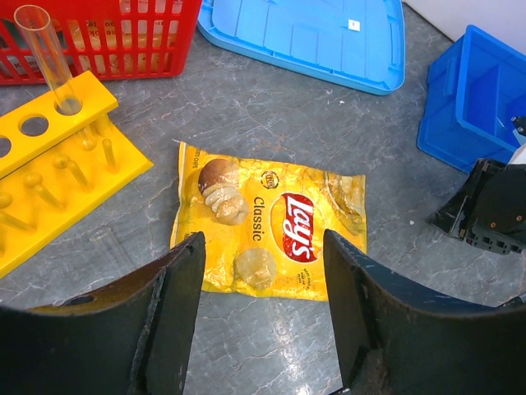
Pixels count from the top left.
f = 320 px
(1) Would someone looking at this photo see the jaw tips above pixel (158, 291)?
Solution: Yes.
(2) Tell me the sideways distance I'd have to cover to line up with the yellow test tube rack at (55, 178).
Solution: Close to 21.6 cm to the left.
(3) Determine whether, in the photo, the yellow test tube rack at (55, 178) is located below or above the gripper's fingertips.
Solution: The yellow test tube rack at (55, 178) appears above the gripper's fingertips in the photo.
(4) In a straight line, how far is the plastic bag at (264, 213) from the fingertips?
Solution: Roughly 22.5 cm.
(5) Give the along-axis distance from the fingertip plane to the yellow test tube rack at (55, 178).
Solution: Estimated 14.7 cm.
